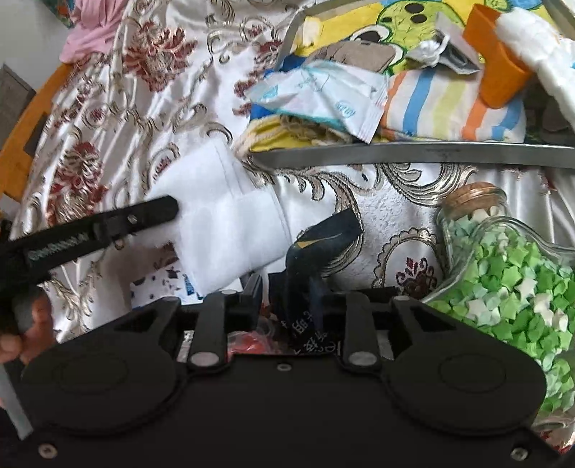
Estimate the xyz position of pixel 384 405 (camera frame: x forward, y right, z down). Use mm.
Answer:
(40, 19, 35)

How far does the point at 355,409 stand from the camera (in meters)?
0.040

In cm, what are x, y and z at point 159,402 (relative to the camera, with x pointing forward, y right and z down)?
(3.8, -2.4, 3.4)

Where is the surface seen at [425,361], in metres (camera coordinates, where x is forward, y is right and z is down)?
(0.049, 0.032, 0.031)

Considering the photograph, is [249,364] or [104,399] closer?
[104,399]

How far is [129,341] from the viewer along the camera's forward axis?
0.055 metres

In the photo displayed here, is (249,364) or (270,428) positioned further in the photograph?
(249,364)

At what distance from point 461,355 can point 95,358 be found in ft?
0.288

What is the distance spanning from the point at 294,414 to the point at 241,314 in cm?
5.2

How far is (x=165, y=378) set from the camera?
4.5 centimetres

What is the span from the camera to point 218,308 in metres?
0.083

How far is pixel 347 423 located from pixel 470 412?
0.084ft

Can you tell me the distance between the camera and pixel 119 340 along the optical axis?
0.179 ft

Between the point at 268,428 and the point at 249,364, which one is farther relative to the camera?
the point at 249,364

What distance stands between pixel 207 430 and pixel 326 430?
21 mm

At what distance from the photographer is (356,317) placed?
0.078m

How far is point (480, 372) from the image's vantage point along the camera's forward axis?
0.138ft

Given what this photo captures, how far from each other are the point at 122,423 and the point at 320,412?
0.037 m

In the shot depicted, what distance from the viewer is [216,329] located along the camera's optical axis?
0.231ft

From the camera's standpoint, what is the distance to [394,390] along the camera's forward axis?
0.042 metres
